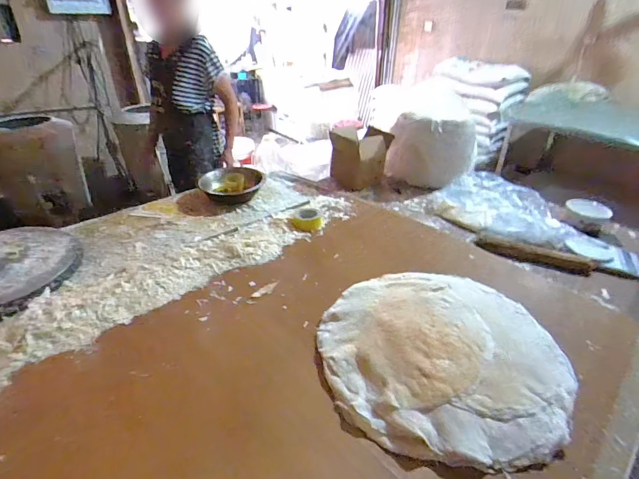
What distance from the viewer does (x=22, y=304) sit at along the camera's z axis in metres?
0.908

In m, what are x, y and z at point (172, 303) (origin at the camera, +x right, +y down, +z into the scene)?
(-0.385, 0.169, 0.962)

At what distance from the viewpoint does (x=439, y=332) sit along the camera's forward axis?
0.798 m

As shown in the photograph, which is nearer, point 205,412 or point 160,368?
point 205,412

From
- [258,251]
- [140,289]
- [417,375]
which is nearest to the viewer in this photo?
[417,375]

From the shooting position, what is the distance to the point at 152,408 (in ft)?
2.287

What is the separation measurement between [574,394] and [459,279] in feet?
1.182

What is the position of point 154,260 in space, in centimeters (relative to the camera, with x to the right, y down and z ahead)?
(-49.8, 6.3, 110.2)

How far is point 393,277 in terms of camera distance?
1.040 meters

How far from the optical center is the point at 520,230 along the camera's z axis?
4.387 ft

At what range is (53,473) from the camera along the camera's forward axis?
60.4 cm

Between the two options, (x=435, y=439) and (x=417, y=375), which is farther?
(x=417, y=375)

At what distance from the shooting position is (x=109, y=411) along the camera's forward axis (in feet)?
2.267

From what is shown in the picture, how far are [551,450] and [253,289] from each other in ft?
2.381

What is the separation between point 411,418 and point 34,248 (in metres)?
1.116

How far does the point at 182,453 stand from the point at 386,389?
0.382m

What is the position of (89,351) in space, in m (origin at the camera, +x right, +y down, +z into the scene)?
(-0.518, 0.251, 0.823)

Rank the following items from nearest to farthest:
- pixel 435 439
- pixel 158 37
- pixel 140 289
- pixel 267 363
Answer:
pixel 435 439 < pixel 267 363 < pixel 140 289 < pixel 158 37

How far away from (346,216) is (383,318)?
0.572m

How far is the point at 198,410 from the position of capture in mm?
691

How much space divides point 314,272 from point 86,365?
0.584 metres

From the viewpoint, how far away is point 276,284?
1.019 m

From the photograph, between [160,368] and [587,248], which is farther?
[587,248]
